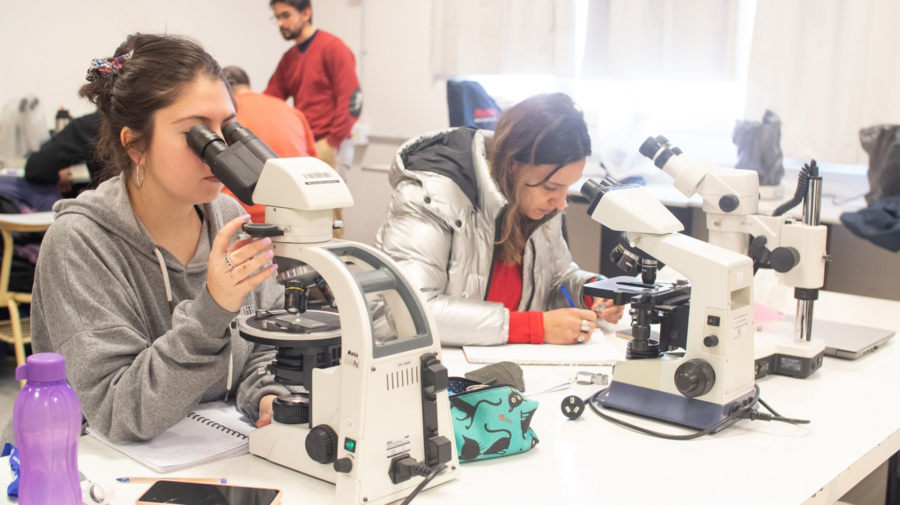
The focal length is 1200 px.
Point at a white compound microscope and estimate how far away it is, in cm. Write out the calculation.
Position in the image: (683, 313)
Endpoints: (631, 185), (714, 431)
Size in pixels = √((714 - 631)² + (431 - 185)²) = 260 px
Physical size ≈ 37.4 cm
Distance from the camera = focal length · physical size / size in pixels = 1200 · 37.4 / 260 = 172.6 cm
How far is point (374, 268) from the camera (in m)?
1.50
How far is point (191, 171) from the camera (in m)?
1.63
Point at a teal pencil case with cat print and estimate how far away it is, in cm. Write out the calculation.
Position in the image: (490, 420)
Endpoints: (450, 399), (536, 443)
Size in pixels = √((536 - 450)² + (443 - 399)²) = 97 px
Physical size ≈ 12.6 cm
Distance from the camera = focal length · physical size / size in pixels = 1200 · 12.6 / 97 = 155.9 cm
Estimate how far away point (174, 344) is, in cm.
151.4
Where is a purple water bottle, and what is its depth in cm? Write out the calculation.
Position in the image: (47, 431)
Endpoints: (43, 352), (50, 503)
Size in pixels = √((50 - 43)² + (503 - 352)²) = 151 px
Physical size ≈ 16.7 cm
Distance from the camera = focal length · physical size / size in pixels = 1200 · 16.7 / 151 = 132.7 cm
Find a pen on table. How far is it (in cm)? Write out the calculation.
Position in the image: (171, 479)
Endpoints: (116, 479), (227, 481)
Size in pixels = √((227 - 116)² + (481 - 479)²) = 111 px
Physical size ≈ 13.5 cm
Distance from the camera = focal length · physical size / size in pixels = 1200 · 13.5 / 111 = 145.9 cm
